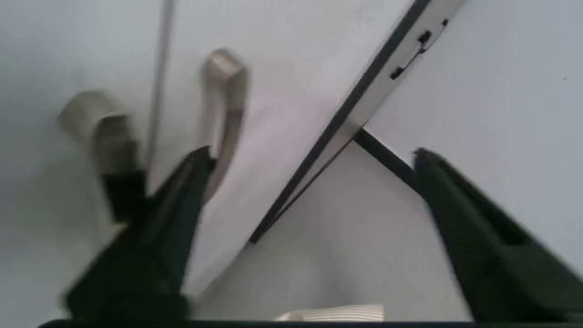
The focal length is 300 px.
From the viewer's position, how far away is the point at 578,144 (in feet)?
2.842
